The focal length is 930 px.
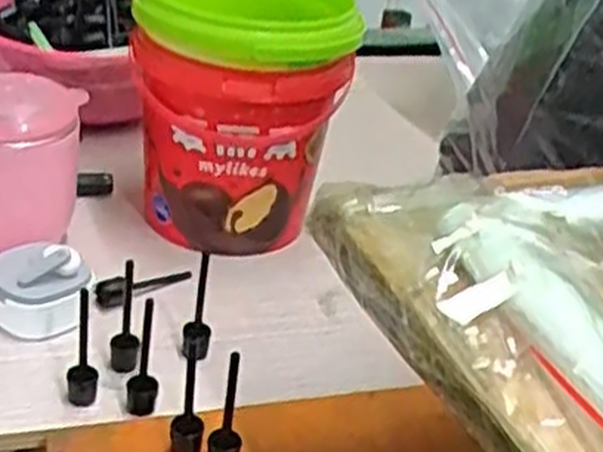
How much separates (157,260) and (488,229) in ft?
0.893

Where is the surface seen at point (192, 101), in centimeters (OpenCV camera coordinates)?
(-6.2, -7.1, 52.4)

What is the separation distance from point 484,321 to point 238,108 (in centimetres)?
25.8

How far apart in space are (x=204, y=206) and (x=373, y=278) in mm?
243

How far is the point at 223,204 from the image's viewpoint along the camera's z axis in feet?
1.834

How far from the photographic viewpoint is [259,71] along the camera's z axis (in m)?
0.509

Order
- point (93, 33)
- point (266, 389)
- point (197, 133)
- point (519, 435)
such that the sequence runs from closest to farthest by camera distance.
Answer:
point (519, 435) < point (266, 389) < point (197, 133) < point (93, 33)

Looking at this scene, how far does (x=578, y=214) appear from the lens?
352 millimetres

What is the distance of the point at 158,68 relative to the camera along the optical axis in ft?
1.758

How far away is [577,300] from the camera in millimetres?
293

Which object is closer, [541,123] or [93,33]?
[541,123]

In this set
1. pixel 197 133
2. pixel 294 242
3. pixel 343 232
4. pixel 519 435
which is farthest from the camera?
pixel 294 242

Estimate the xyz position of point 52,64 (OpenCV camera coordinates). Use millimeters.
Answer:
(-173, -112, 637)

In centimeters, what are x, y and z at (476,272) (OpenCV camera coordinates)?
(5.9, 1.6, 31.5)

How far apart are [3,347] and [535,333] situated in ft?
0.976

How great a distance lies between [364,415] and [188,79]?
209mm

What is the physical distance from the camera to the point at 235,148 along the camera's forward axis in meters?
0.534

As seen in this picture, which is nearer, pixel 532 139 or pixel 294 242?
pixel 532 139

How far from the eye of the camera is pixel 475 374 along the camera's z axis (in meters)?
0.284

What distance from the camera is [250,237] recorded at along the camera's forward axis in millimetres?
574

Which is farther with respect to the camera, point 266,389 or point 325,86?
point 325,86

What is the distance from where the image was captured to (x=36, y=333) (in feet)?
1.580

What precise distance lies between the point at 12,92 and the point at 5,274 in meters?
0.106
